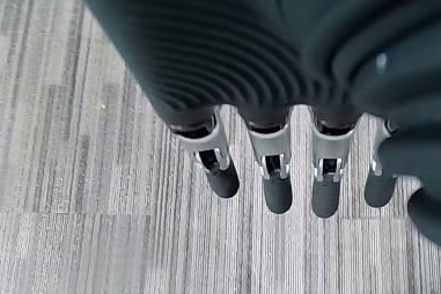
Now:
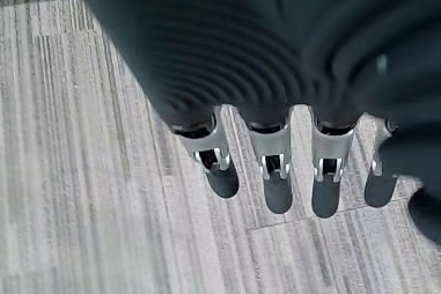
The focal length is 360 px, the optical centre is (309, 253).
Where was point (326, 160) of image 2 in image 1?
on the gripper
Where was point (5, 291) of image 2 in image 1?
[99, 227]
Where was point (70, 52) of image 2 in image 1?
hidden
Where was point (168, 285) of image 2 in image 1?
[249, 257]
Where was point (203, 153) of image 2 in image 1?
on the gripper
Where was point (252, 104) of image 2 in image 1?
on the gripper
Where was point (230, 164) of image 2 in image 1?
on the gripper
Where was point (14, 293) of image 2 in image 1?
[106, 231]
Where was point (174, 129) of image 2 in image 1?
on the gripper
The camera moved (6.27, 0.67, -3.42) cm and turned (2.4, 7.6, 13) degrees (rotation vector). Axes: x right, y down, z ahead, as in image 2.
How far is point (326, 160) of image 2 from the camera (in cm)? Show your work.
In image 1: it moves with the camera, so can't triangulate
Depth ~ 14.5 cm
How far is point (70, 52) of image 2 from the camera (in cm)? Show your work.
In image 1: hidden, so can't triangulate
Depth ~ 59.5 cm
